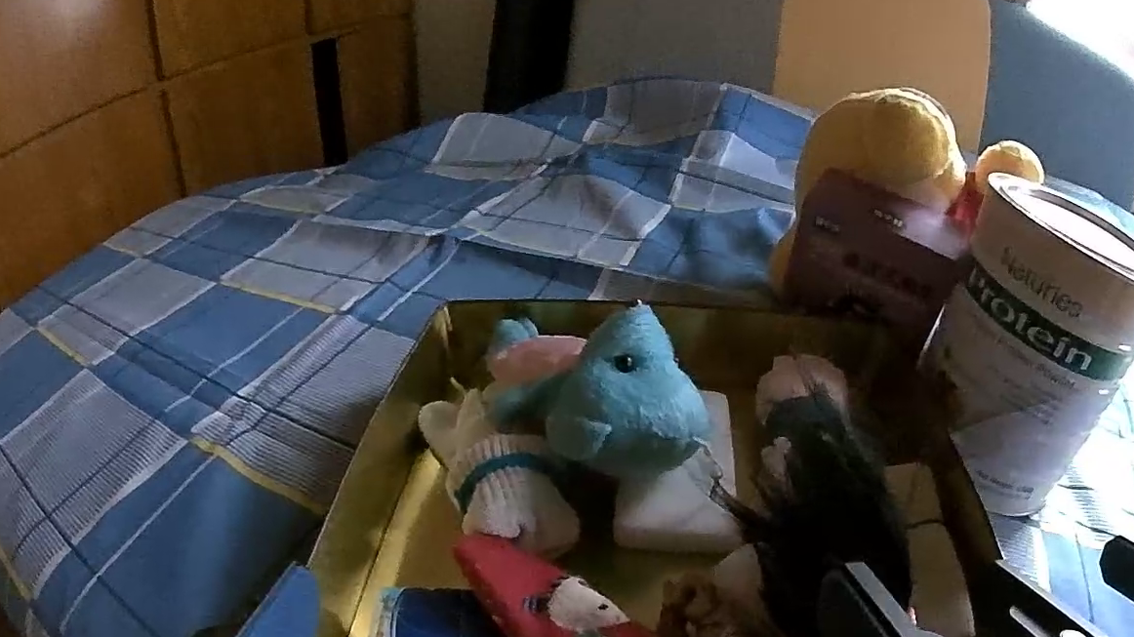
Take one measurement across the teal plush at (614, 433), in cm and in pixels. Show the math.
True size ≈ 5.5 cm
Edges: (573, 366), (641, 478)
Size in pixels = sqrt((641 - 573)^2 + (478 - 366)^2) = 131 px
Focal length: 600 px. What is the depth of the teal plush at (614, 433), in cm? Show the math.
Depth = focal length * true size / size in pixels = 600 * 5.5 / 131 = 25.2 cm
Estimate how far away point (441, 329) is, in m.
0.354
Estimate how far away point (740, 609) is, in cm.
20.6
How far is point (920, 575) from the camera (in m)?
0.212
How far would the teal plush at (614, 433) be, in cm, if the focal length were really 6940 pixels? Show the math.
Depth = focal length * true size / size in pixels = 6940 * 5.5 / 131 = 291.4 cm
